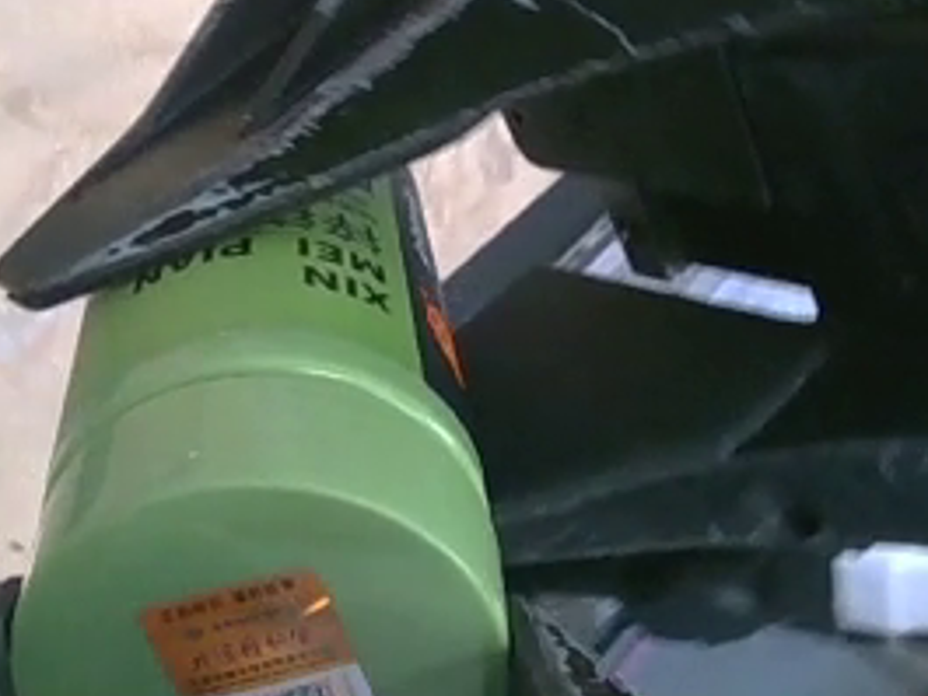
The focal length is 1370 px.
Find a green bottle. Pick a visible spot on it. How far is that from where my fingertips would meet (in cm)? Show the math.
Where the fingertips would meet: pixel (262, 614), depth ≈ 14.8 cm
Green bottle: pixel (264, 613), depth ≈ 12.8 cm
Ahead = object depth - fingertip depth = 12.8 - 14.8 = -2.0 cm
Right of the fingertips ≈ 0.1 cm
Down from the fingertips ≈ -0.3 cm
Total distance = √(ahead² + right² + down²) = √((-2.0)² + 0.1² + (-0.3)²) = 2.0 cm
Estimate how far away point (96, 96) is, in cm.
39.3
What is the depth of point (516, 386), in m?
0.20
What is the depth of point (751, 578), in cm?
41.3
